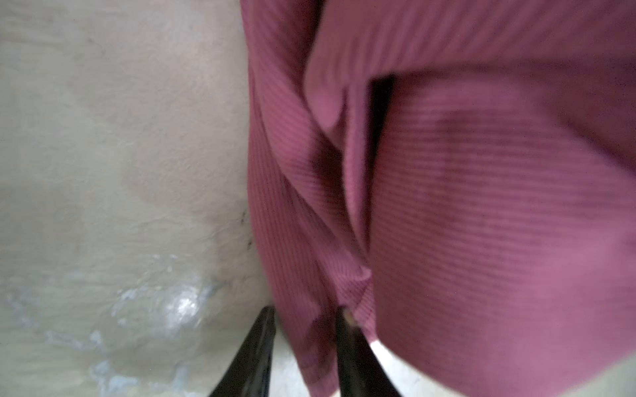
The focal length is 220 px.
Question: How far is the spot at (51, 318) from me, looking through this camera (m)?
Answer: 0.083 m

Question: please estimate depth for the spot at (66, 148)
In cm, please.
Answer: 8.2 cm

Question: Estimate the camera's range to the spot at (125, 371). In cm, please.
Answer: 8.8 cm

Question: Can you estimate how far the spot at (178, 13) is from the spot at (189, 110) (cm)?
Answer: 3.5 cm

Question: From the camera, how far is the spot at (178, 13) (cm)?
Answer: 8.7 cm

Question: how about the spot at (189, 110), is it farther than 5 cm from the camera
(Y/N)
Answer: Y

